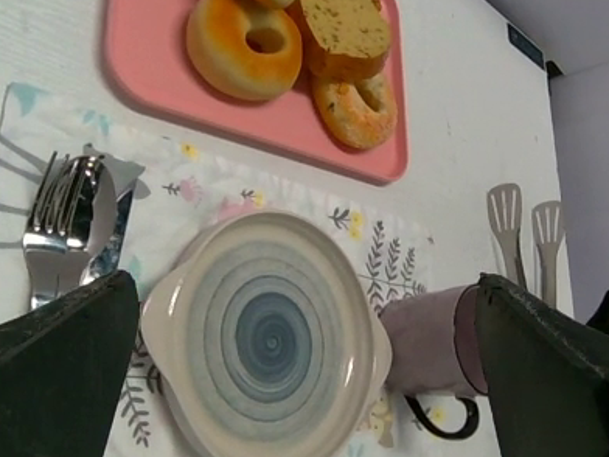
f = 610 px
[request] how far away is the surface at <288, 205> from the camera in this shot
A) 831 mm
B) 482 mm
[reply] B
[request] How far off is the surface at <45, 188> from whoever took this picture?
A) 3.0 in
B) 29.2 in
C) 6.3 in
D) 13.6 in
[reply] D
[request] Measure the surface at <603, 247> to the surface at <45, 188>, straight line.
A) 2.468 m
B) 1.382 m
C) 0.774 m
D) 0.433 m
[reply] C
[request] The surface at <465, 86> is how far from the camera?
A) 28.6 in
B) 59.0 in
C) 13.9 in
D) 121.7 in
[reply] A
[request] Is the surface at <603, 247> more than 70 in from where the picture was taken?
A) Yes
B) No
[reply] B
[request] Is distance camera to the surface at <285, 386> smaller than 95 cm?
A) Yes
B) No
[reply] A
